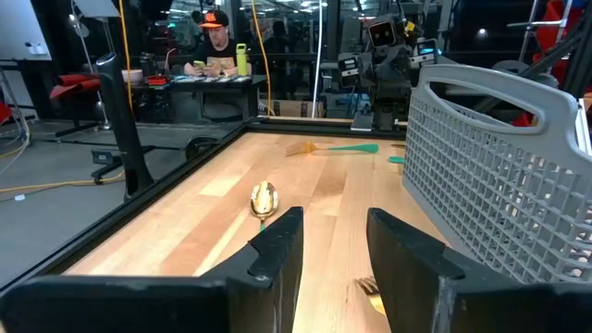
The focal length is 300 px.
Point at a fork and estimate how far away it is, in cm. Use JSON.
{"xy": [301, 148], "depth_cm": 67.1}
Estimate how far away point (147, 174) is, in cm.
214.1
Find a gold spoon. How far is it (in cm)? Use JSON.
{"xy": [264, 195], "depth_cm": 44.7}
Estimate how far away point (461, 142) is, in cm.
34.0
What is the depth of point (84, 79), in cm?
231.0
